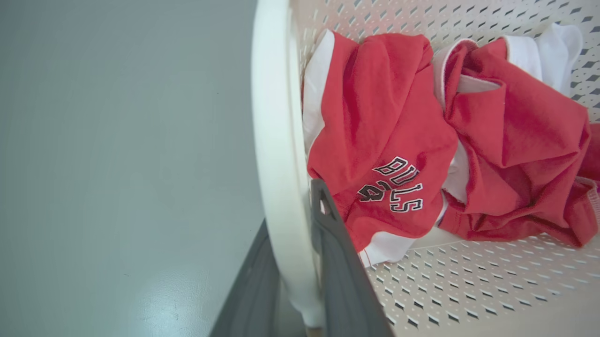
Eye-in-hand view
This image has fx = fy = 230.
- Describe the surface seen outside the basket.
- It is a plain, smooth grey-green surface with a slight sheen.
- Tell me the distance from the camera to the crumpled red jerseys located at (384, 117).
- approximately 5.8 inches
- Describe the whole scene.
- A pale plastic basket with a perforated pattern holds crumpled red and white clothing, including a piece with BULLS lettering. Dark gripper jaws are at the basket's rim. A plain grey-green surface fills the left side of the view.
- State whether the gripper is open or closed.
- The gripper looks closed or nearly closed, with its jaws on either side of the basket's rim.
